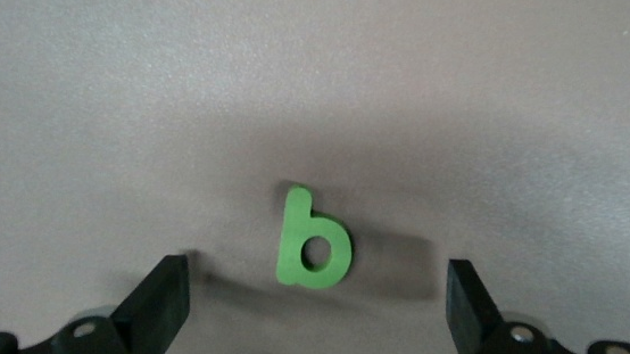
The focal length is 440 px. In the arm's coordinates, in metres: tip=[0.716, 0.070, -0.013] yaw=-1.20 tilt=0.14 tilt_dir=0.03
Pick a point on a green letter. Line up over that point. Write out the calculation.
Green letter: at (303, 224)
Going straight down, the gripper lands at: (318, 279)
Gap right in the image ≈ -0.003 m
Gap up in the image ≈ 0.025 m
Image right, in the arm's axes = (cos(yaw), sin(yaw)) = (cos(-1.20), sin(-1.20)) = (0.362, -0.932)
Image up, in the arm's axes = (-sin(yaw), cos(yaw)) = (0.932, 0.362)
Move = gap right × image right + gap up × image up = -0.003 × (0.362, -0.932) + 0.025 × (0.932, 0.362) = (0.022, 0.012) m
Goal = tip + move = (0.716, 0.070) + (0.022, 0.012) = (0.738, 0.082) m
Length of the move = √(0.022² + 0.012²) = 0.025 m
Lined up already (within 0.02 m)? 0.025 ≥ 0.02, so no
